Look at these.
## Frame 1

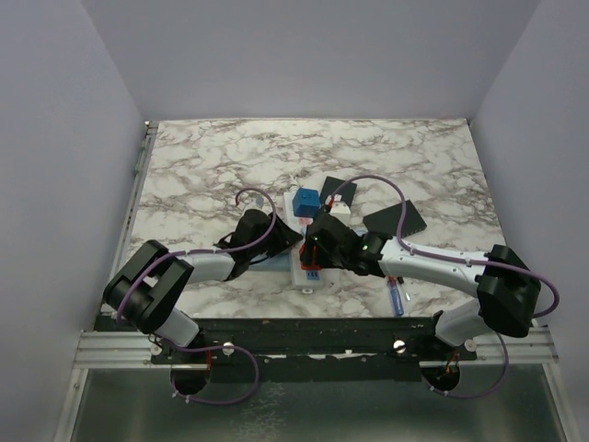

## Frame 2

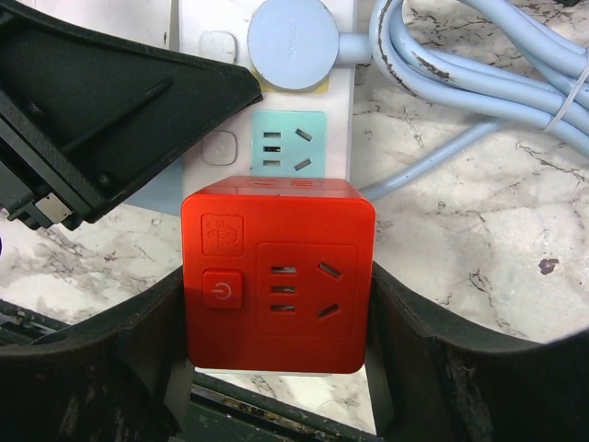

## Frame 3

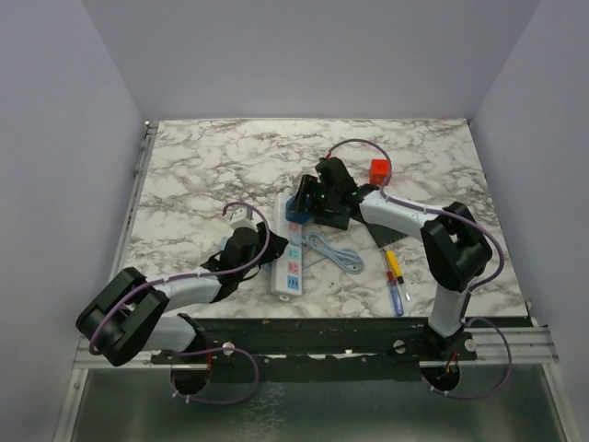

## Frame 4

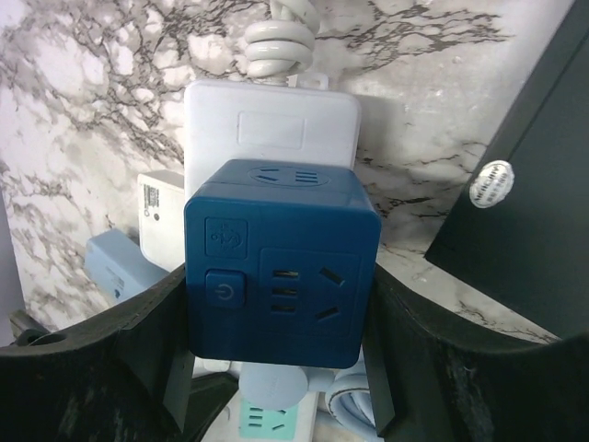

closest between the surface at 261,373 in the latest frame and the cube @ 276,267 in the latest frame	the cube @ 276,267 in the latest frame
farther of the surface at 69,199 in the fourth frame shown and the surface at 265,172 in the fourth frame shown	the surface at 69,199 in the fourth frame shown
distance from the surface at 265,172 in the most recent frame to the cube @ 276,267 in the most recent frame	1.6 inches
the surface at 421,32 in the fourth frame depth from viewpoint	6.3 inches
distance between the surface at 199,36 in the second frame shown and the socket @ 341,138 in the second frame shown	3.0 inches
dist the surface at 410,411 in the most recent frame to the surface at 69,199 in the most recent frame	15.9 inches
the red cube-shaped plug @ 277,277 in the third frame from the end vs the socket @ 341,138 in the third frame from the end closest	the red cube-shaped plug
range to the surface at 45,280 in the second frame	12.3 inches
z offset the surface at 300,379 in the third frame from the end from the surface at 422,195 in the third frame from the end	2.1 inches
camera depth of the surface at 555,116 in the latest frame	4.8 inches
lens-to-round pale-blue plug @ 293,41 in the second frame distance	5.5 inches
